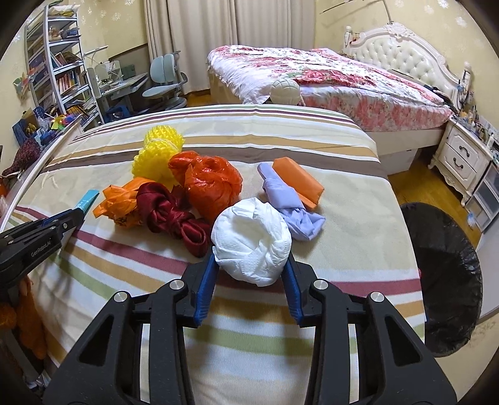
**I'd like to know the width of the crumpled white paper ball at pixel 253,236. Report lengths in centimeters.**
About 4.5 centimeters.

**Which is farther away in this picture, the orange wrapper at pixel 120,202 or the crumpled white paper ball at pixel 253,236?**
The orange wrapper.

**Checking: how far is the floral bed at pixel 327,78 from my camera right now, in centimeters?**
54.2 centimeters or so.

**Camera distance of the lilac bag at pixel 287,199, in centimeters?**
That's 14.1 centimeters.

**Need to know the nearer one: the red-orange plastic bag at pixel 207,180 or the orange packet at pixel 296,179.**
The closer one is the red-orange plastic bag.

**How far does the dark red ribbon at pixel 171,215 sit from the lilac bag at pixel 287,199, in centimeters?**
Around 8.6 centimeters.

